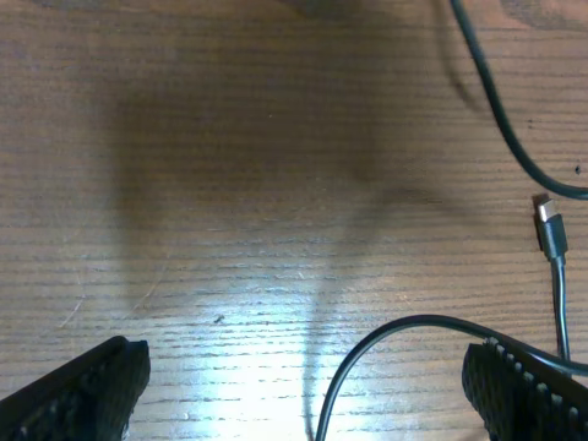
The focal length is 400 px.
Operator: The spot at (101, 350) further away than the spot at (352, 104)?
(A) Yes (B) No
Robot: B
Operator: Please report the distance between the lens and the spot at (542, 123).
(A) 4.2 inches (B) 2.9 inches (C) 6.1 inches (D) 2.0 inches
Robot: C
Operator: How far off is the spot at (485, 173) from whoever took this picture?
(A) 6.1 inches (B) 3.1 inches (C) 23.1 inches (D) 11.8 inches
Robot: A
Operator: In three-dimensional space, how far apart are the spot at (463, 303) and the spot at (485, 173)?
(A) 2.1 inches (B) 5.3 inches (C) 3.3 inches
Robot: A
